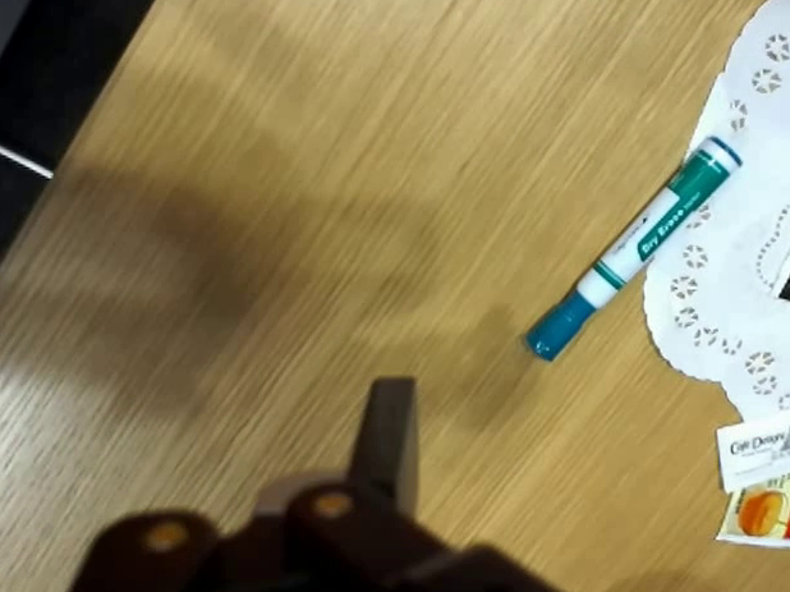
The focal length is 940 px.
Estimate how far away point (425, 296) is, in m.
0.438
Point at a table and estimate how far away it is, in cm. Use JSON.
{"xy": [381, 100], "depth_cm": 40.6}
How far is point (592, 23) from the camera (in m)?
0.410
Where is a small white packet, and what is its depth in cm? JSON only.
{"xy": [768, 448], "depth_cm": 49.5}
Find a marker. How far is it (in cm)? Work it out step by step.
Location: (632, 251)
Edges: (533, 352), (728, 145)
Size in the image = sqrt((728 - 533)^2 + (352 - 145)^2) = 284 px
True size ≈ 12.9 cm
Distance from the camera = focal length * true size / size in the image = 940 * 12.9 / 284 = 42.7 cm
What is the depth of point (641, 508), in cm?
50.0
